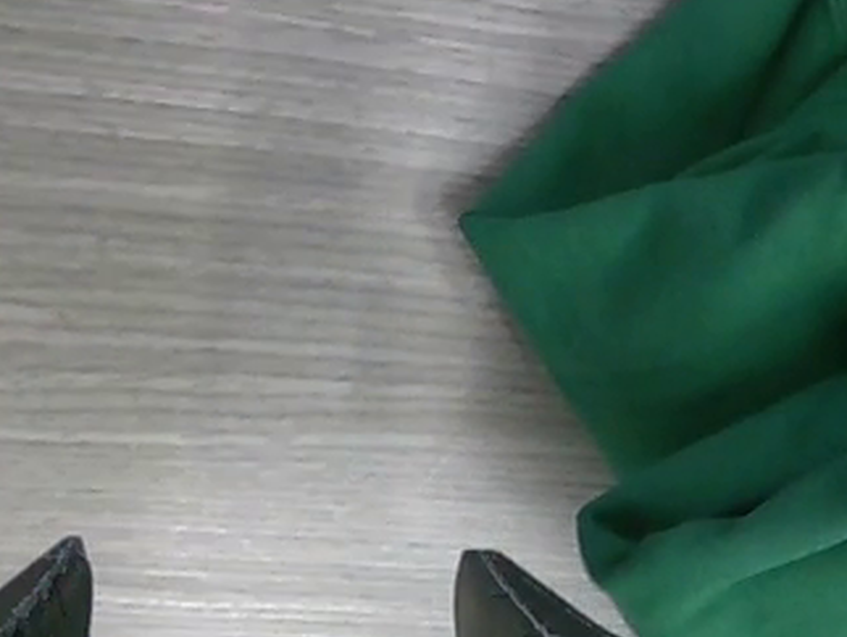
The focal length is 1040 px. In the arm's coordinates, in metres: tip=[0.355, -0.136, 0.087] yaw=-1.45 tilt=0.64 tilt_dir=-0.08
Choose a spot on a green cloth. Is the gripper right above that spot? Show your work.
Green cloth: at (814, 251)
Where the gripper would land: (233, 441)
Offset right in the image ≈ 0.106 m
Offset up in the image ≈ 0.042 m
Image right, in the arm's axes = (cos(yaw), sin(yaw)) = (cos(-1.45), sin(-1.45)) = (0.121, -0.993)
Image up, in the arm's axes = (-sin(yaw), cos(yaw)) = (0.993, 0.121)
Move = offset right × image right + offset up × image up = 0.106 × (0.121, -0.993) + 0.042 × (0.993, 0.121) = (0.055, -0.100) m
Target = tip + move = (0.355, -0.136) + (0.055, -0.100) = (0.410, -0.236) m
Length of the move = √(0.055² + (-0.100)²) = 0.114 m
Lined up (within 0.02 m)? 0.114 ≥ 0.02, so no
